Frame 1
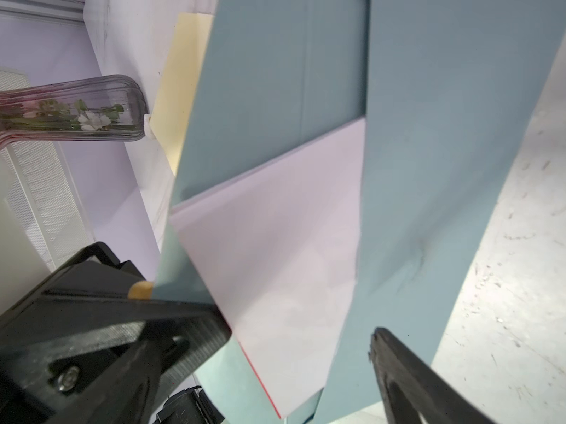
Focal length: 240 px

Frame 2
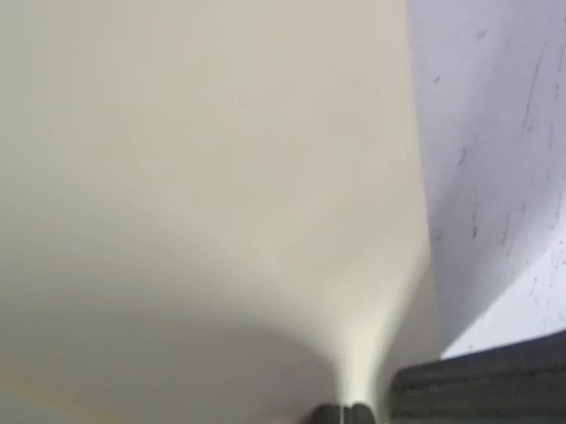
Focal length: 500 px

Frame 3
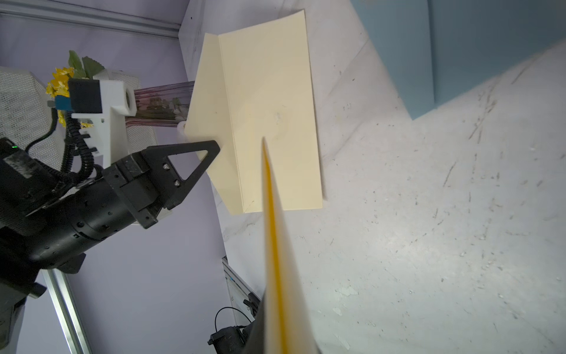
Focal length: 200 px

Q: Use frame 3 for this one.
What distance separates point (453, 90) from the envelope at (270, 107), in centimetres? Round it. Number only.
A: 18
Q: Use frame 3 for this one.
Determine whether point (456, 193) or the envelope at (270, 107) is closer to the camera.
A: point (456, 193)
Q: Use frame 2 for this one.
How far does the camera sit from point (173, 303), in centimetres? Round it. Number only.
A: 7
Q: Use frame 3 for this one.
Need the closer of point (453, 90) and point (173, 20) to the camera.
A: point (453, 90)
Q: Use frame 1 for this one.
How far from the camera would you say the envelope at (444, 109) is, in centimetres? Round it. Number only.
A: 9
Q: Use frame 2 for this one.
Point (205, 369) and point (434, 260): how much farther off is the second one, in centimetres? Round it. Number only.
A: 3
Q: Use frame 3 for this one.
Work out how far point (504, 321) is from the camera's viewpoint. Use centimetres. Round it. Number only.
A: 15
